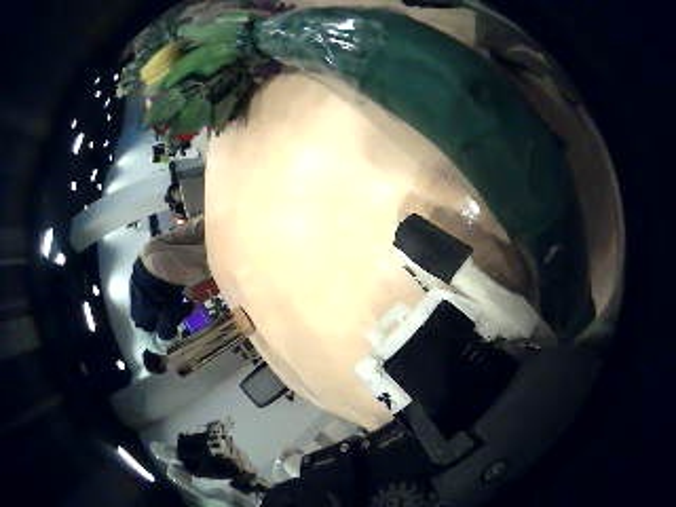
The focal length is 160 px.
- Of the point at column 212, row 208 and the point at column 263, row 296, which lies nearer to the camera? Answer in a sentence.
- Of the point at column 263, row 296 and the point at column 212, row 208, the one nearer the lens is the point at column 263, row 296.
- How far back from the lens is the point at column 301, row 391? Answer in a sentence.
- The estimated depth of the point at column 301, row 391 from the camera is 46.9 cm.
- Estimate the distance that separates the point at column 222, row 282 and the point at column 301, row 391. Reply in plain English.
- Straight-line distance, the point at column 222, row 282 to the point at column 301, row 391: 51.0 cm.
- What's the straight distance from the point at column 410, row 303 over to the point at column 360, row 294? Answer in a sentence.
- The real-world distance between the point at column 410, row 303 and the point at column 360, row 294 is approximately 4.1 cm.
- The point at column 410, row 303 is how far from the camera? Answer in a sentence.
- The z-distance from the camera to the point at column 410, row 303 is 10.0 cm.
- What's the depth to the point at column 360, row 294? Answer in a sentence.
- Judging by eye, the point at column 360, row 294 is 12.6 cm from the camera.
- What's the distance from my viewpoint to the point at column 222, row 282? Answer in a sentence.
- The z-distance from the camera to the point at column 222, row 282 is 51.4 cm.
